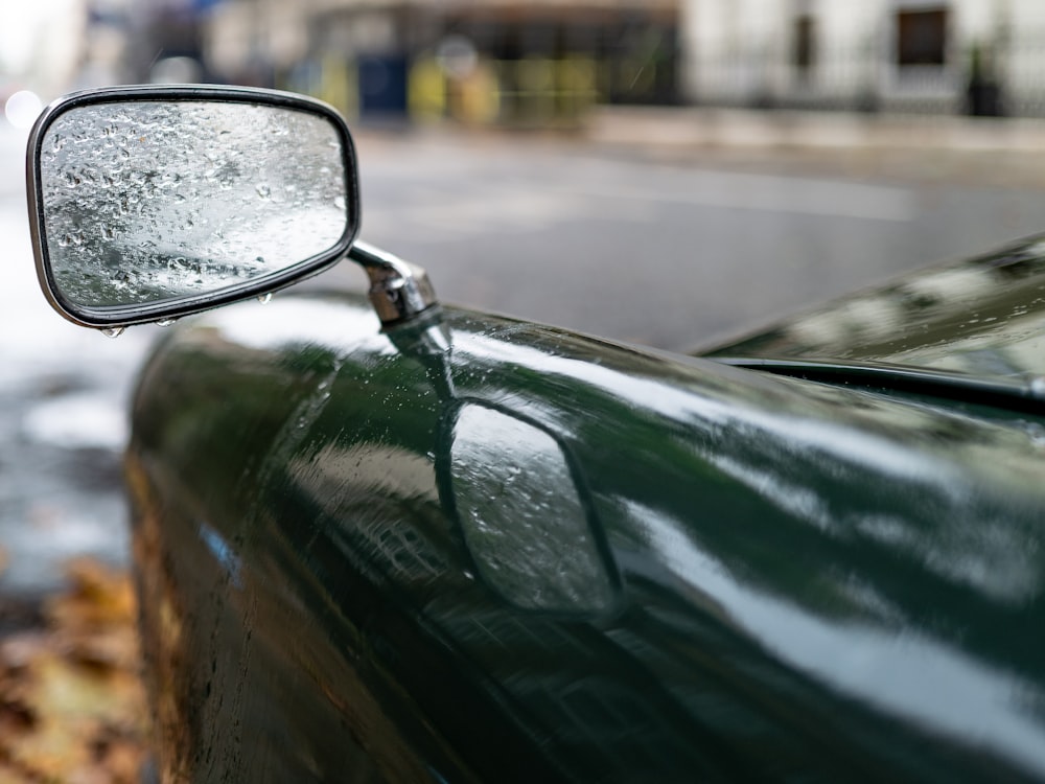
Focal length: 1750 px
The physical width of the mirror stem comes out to 1.1in.
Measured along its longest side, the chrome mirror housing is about 5.8in.
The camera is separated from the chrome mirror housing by 30.8in.
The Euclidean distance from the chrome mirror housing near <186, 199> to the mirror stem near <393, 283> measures 3.9in.
